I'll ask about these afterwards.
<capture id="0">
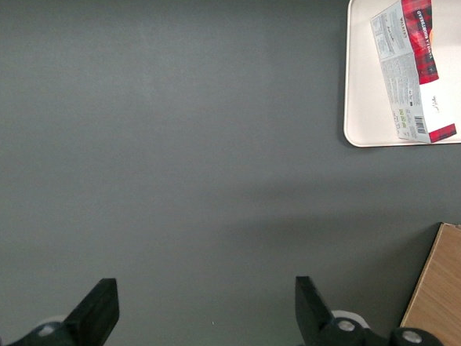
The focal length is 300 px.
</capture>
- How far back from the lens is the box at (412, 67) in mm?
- about 452 millimeters
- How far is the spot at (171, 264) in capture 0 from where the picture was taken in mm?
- about 603 millimeters
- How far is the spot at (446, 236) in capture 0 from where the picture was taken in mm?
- about 575 millimeters
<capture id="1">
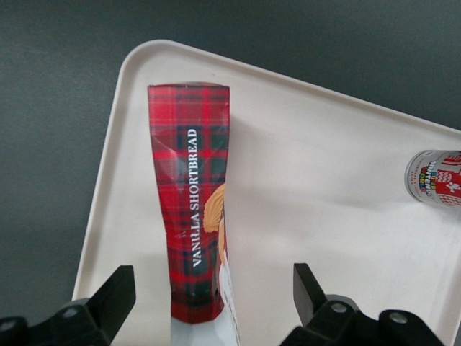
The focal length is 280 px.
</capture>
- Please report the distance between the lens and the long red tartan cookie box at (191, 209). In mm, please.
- about 137 millimeters
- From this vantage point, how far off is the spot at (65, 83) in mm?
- about 219 millimeters
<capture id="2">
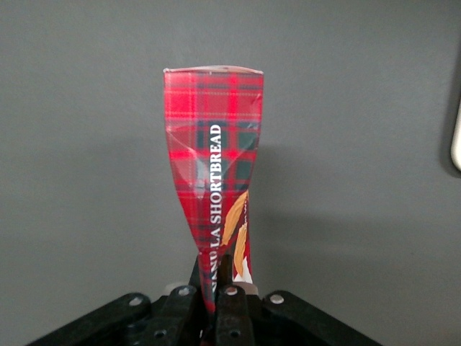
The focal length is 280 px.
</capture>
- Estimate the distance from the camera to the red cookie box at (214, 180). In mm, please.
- about 129 millimeters
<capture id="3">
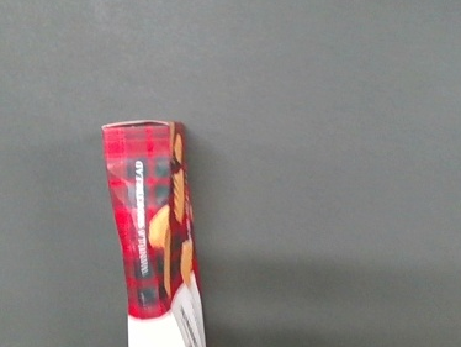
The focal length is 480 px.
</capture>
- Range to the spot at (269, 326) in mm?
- about 401 millimeters
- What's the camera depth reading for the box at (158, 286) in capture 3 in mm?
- about 305 millimeters
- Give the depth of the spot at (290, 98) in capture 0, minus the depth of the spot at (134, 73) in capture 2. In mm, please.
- 204 millimeters
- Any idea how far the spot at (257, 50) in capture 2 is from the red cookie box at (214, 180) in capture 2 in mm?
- about 263 millimeters
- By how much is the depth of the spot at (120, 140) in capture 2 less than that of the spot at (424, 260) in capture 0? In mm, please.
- 259 millimeters
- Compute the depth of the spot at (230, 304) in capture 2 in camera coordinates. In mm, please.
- about 106 millimeters
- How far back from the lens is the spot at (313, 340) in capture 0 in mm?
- about 102 millimeters
